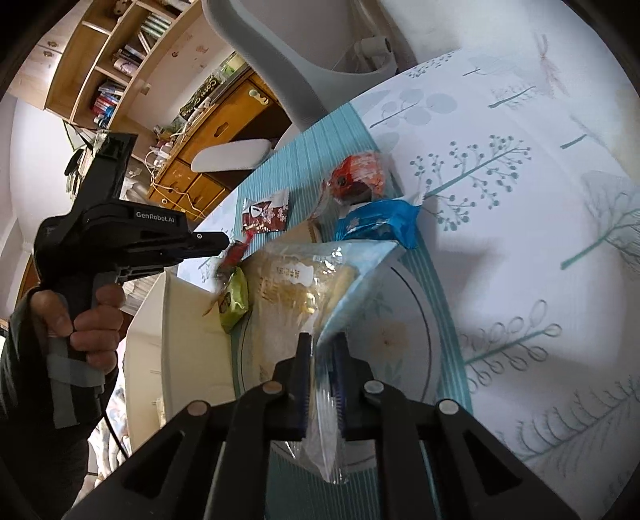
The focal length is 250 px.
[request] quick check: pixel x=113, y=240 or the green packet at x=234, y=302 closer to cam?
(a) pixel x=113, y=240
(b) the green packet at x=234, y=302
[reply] (a)
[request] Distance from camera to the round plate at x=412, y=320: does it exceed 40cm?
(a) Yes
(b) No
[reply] (b)
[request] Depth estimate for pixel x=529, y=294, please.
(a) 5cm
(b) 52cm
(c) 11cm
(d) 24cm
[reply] (c)
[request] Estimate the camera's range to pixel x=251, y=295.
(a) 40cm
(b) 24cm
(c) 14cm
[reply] (b)
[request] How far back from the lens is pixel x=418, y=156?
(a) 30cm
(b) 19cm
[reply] (b)
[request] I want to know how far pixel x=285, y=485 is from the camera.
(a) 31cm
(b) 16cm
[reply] (b)
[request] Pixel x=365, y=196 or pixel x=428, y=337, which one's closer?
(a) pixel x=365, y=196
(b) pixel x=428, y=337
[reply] (b)
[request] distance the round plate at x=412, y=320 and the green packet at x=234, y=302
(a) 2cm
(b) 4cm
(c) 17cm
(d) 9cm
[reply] (c)
